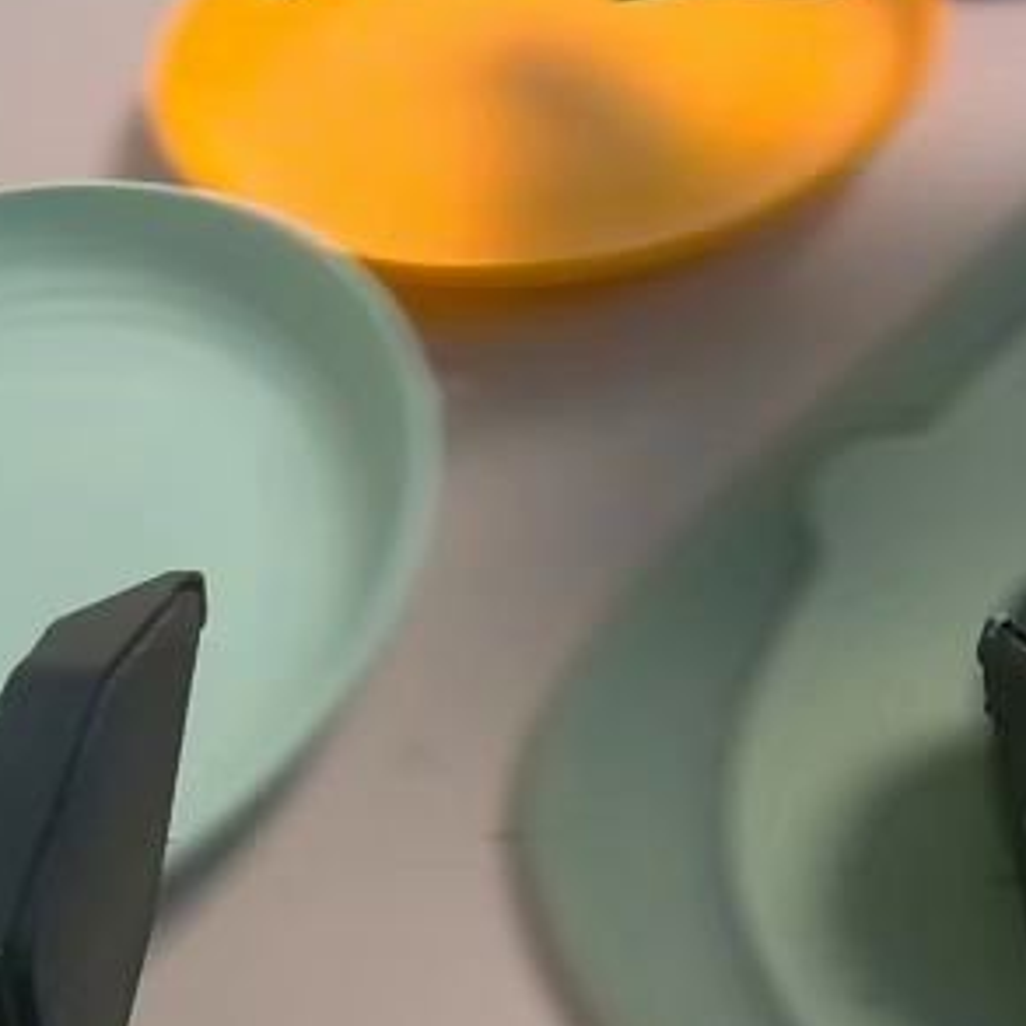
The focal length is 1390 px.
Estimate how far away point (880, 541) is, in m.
0.258
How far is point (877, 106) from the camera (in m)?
0.326
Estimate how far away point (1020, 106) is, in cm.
33.8
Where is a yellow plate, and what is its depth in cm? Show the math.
Location: (481, 61)
Opposite edges: (145, 119), (942, 5)
Span in pixels = √((942 - 145)² + (119 - 5)²) = 805 px
Physical span ≈ 20.0 cm
Depth = focal length × physical span / span in pixels = 1390 × 20.0 / 805 = 34.5 cm
